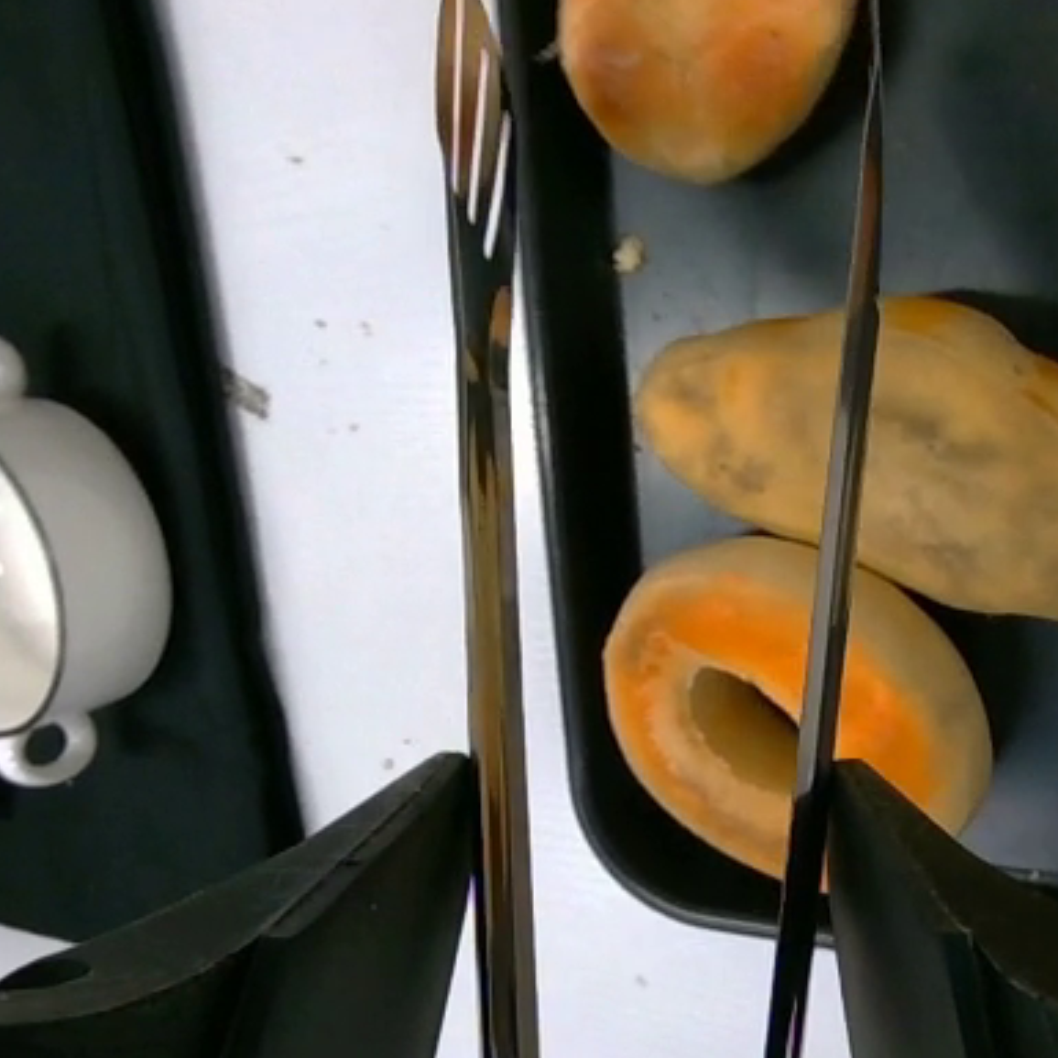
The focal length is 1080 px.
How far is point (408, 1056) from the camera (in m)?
0.12
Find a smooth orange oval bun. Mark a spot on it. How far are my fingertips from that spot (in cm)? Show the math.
Where the fingertips would meet: pixel (646, 779), depth ≈ 14.9 cm
Smooth orange oval bun: pixel (693, 78), depth ≈ 22.5 cm
Ahead = object depth − fingertip depth = 22.5 − 14.9 = 7.6 cm
Right of the fingertips ≈ 0.7 cm
Down from the fingertips ≈ -13.7 cm
Total distance = √(ahead² + right² + down²) = √(7.6² + 0.7² + (-13.7)²) = 15.7 cm
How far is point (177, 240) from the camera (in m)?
0.33
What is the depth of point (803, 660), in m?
0.24
